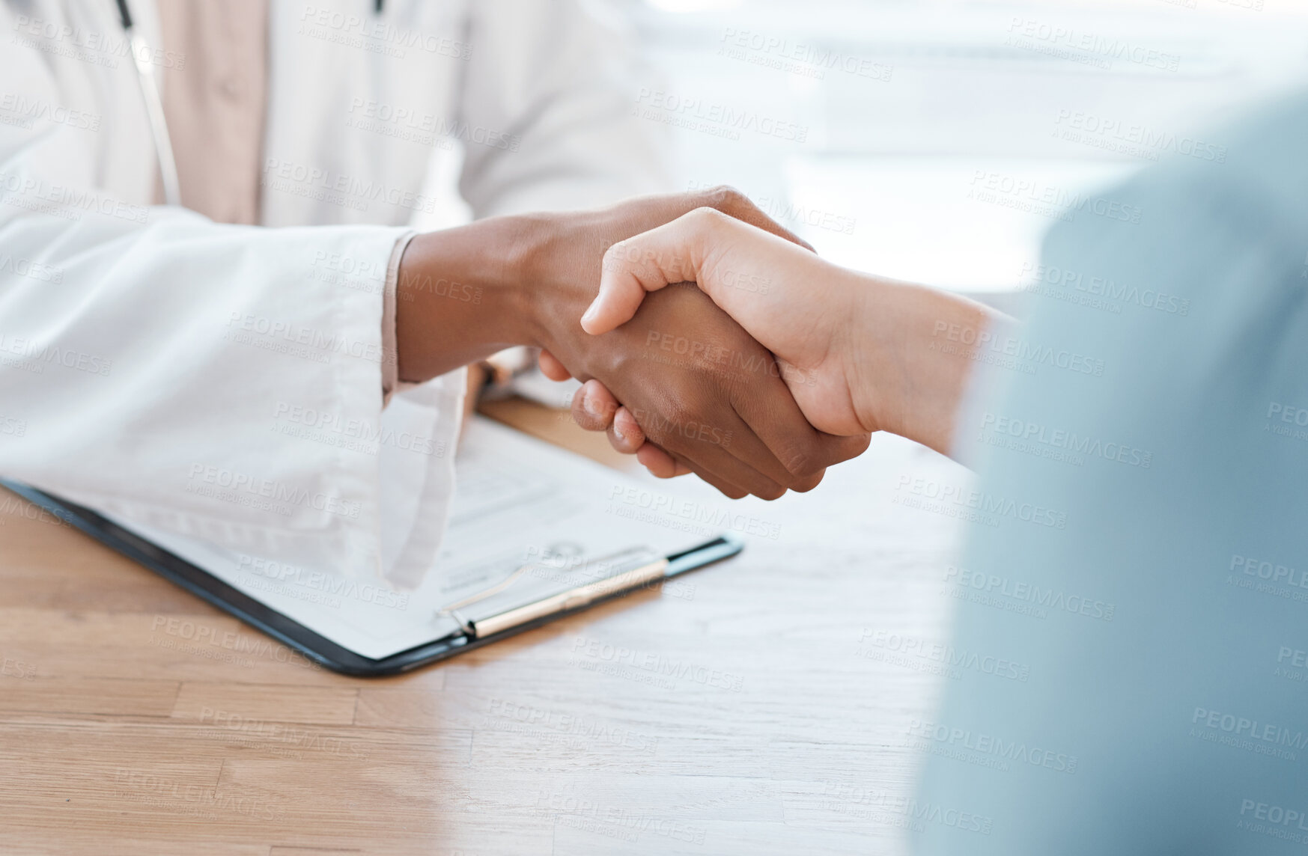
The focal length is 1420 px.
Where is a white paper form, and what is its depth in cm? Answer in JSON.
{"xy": [476, 542], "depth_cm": 65.8}
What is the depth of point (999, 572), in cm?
38.2
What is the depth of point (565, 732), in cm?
54.0
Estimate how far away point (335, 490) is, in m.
0.61
